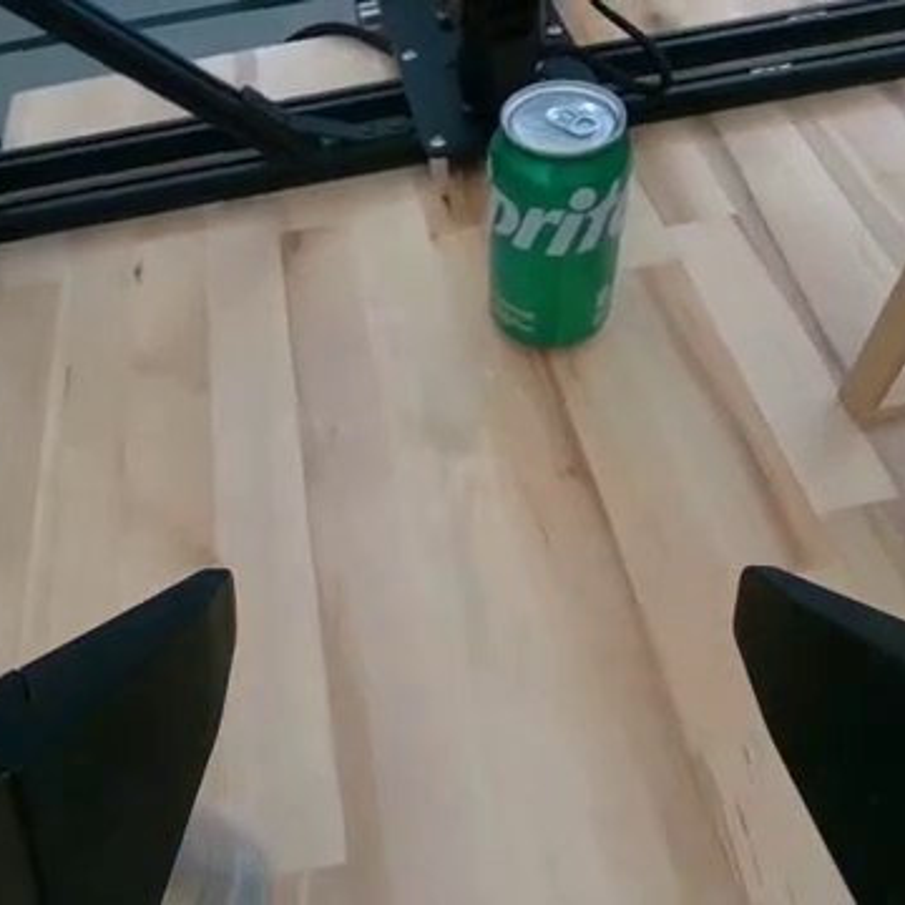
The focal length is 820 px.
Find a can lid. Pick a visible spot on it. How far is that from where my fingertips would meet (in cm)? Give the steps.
Where the fingertips would meet: pixel (496, 597), depth ≈ 10.9 cm
Can lid: pixel (561, 116), depth ≈ 35.9 cm
Ahead = object depth - fingertip depth = 35.9 - 10.9 = 25.0 cm
Right of the fingertips ≈ 5.3 cm
Down from the fingertips ≈ -16.9 cm
Distance = sqrt(ahead^2 + right^2 + down^2) = sqrt(25.0^2 + 5.3^2 + (-16.9)^2) = 30.6 cm
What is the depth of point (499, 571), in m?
0.371
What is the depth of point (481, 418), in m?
0.421
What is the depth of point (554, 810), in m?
0.312
